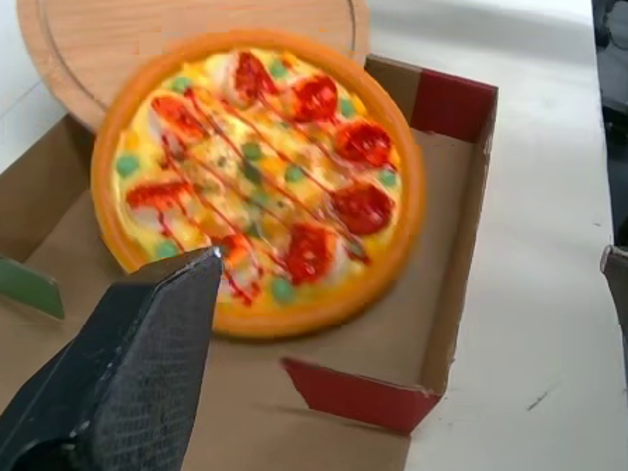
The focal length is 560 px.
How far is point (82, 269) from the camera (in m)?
0.272
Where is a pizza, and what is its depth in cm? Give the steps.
Pixel: (253, 156)
Endpoints: (152, 87), (367, 278)
Size in pixels = √((367 - 152)² + (278 - 87)²) = 288 px
Actual size ≈ 14.7 cm
Depth = focal length · actual size / size in pixels = 560 · 14.7 / 288 = 28.6 cm
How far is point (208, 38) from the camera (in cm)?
29.3
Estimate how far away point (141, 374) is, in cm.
6.7
